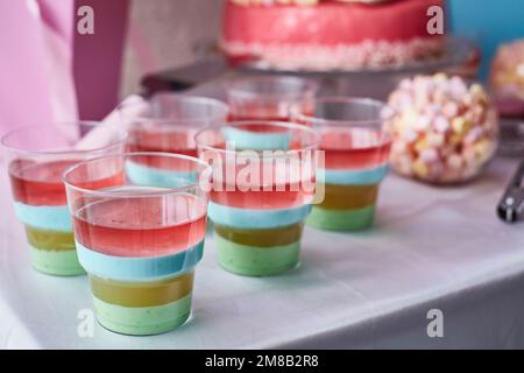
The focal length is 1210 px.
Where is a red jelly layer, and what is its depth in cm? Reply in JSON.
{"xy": [48, 182], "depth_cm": 75.0}
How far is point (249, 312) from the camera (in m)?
0.706
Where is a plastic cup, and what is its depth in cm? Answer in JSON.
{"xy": [139, 237], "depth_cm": 66.7}
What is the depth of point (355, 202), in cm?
84.0
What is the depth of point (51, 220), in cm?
74.2
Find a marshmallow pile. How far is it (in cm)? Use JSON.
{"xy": [440, 128], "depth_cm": 91.2}
